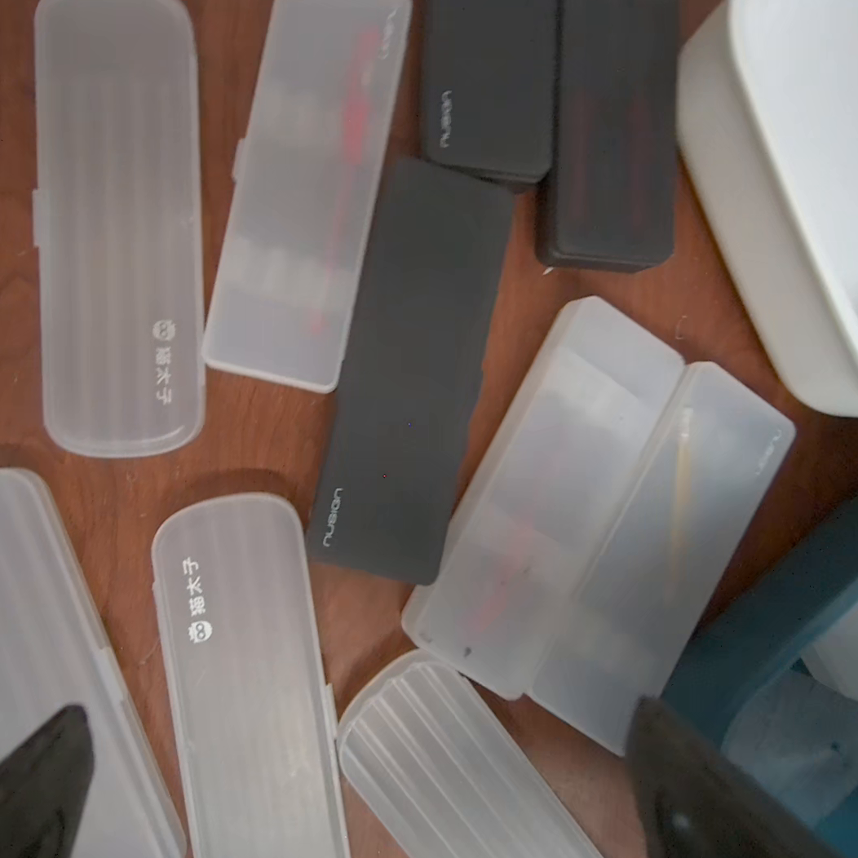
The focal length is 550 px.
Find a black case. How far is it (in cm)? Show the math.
Position in the image: (444, 217)
Endpoints: (370, 571), (453, 172)
Apparent span = sqrt((453 - 370)^2 + (571 - 172)^2) = 408 px
Actual span ≈ 19.5 cm
Distance = focal length * actual span / apparent span = 550 * 19.5 / 408 = 26.3 cm
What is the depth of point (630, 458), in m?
0.303
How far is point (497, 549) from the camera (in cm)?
29.3
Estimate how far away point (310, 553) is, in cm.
27.2
